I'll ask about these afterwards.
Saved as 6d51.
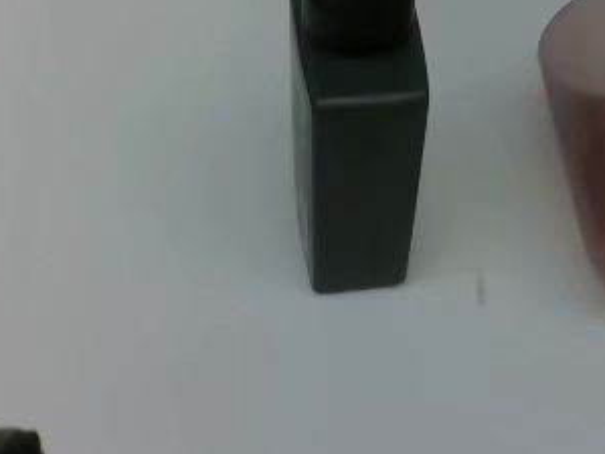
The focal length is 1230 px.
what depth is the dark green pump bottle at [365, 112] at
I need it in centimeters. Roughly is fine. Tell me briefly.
Looks like 32cm.
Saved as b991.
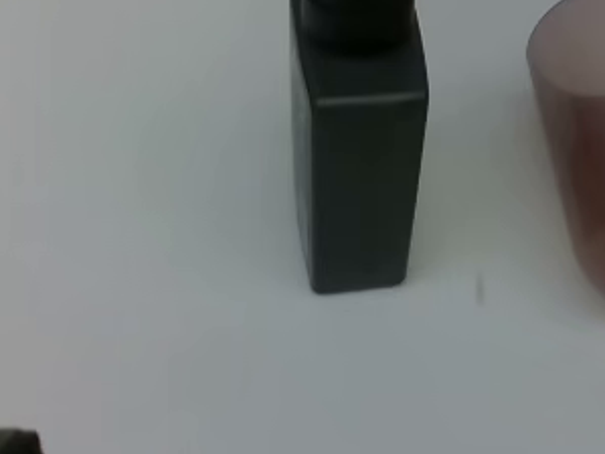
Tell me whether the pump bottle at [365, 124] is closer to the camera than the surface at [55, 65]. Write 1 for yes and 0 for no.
1
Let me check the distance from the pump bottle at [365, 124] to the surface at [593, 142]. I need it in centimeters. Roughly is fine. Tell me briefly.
Roughly 10cm.
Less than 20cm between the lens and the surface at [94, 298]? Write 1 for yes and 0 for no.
0
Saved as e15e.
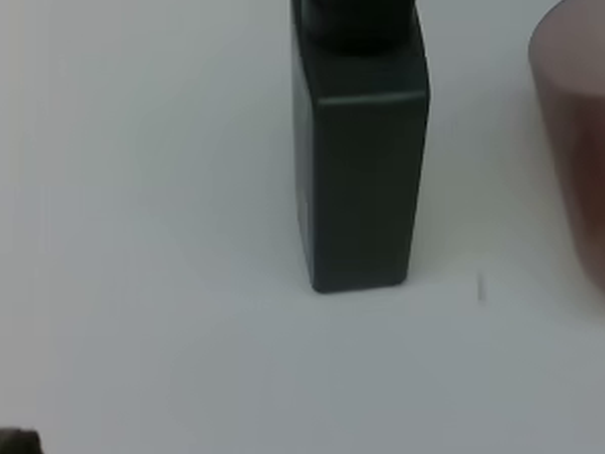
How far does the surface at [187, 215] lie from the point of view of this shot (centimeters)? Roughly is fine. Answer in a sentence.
The camera is 44cm from the surface at [187, 215].
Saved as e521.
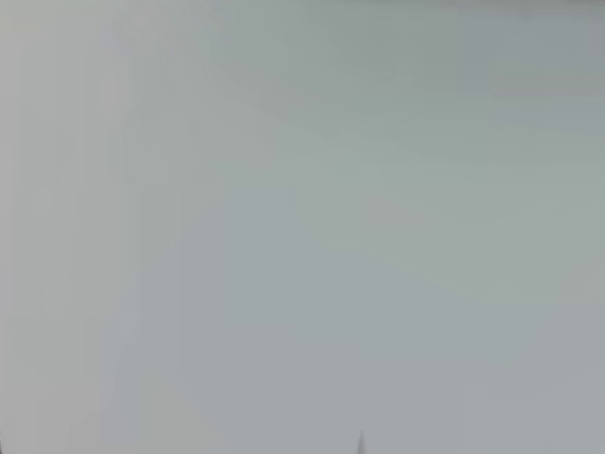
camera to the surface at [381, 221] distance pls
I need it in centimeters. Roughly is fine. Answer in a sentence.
It's about 46cm away.
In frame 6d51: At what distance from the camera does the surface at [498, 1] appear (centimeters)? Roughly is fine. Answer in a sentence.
The camera is 50cm from the surface at [498, 1].
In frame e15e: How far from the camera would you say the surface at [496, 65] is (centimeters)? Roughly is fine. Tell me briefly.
Roughly 48cm.
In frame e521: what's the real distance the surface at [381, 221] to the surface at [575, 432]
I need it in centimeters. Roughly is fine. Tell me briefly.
Around 10cm, point to point.
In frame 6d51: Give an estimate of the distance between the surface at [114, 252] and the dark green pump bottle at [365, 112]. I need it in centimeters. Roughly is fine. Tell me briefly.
Close to 14cm.
